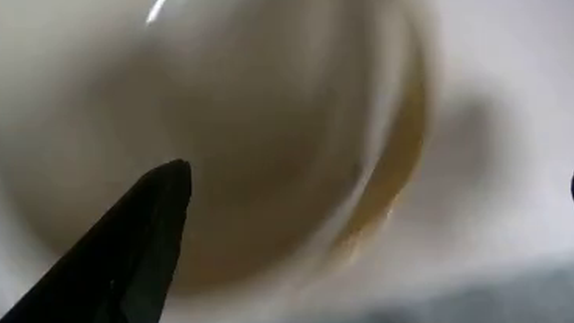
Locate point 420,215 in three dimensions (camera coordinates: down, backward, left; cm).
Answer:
(2.0, -18.3, -5.0)

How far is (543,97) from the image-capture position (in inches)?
6.61

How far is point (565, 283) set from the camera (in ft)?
1.707

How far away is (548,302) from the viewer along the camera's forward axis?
0.526 metres

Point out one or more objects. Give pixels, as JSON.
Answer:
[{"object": "bowl", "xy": [196, 126]}]

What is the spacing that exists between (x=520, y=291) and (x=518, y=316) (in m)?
0.028

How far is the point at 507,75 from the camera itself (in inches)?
6.77

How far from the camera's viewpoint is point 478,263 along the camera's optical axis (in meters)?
0.176

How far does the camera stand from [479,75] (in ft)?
0.573

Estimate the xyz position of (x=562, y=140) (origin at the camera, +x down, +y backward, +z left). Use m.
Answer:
(-0.007, -0.166, -0.095)

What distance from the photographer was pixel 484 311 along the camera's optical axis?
554 millimetres

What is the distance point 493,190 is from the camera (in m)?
0.174

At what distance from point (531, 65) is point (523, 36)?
1.1cm
